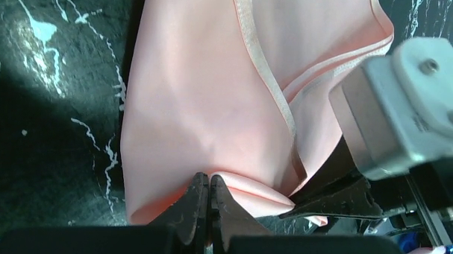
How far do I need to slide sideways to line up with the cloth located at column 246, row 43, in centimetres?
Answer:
Roughly 2.0 cm right.
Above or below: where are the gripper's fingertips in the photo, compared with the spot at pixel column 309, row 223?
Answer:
The gripper's fingertips appear above the spot at pixel column 309, row 223 in the photo.
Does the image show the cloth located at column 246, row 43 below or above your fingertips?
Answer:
In the image, the cloth located at column 246, row 43 is above the fingertips.
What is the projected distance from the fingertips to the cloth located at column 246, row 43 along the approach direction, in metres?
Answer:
Roughly 0.079 m.
